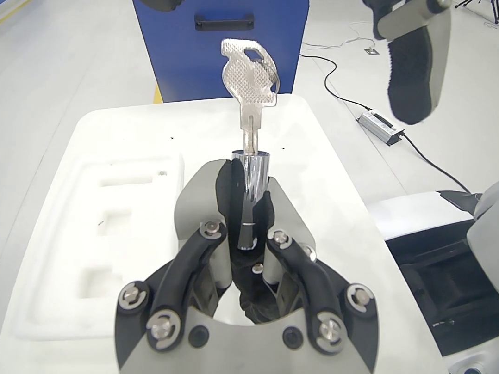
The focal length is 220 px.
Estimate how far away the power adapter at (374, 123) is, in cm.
142.8
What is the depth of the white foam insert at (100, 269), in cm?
34.2
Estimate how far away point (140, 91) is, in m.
1.647
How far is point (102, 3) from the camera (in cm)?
288.6
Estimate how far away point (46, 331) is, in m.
0.252
